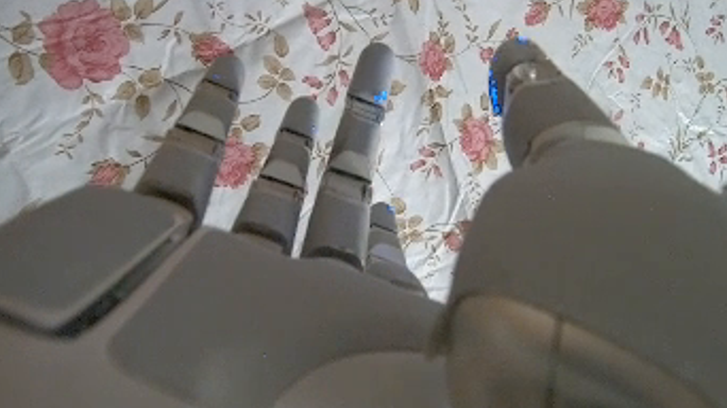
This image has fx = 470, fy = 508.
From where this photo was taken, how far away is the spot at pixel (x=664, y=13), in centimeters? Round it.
About 72 centimeters
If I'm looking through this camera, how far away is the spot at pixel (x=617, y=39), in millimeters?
About 693 millimeters
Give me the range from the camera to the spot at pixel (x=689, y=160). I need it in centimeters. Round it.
About 76 centimeters
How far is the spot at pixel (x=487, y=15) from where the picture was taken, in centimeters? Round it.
About 62 centimeters
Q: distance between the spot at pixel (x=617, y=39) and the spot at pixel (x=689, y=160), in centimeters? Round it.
About 24 centimeters
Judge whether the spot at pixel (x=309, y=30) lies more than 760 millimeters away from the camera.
No
